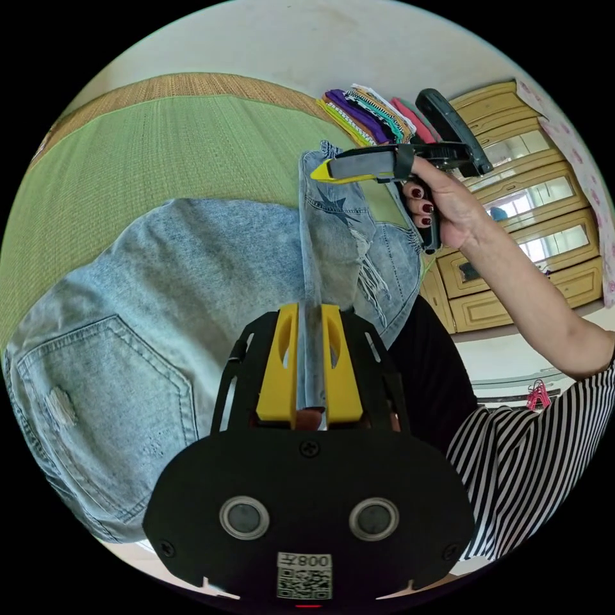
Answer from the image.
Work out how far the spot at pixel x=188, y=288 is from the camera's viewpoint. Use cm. 15.6 cm
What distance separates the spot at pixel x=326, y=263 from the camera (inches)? 10.9 in
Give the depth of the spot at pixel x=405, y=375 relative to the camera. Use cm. 41.2 cm
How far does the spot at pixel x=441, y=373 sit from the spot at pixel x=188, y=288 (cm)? 53.8 cm
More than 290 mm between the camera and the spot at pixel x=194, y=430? no
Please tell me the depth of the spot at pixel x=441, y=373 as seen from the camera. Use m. 0.375 m
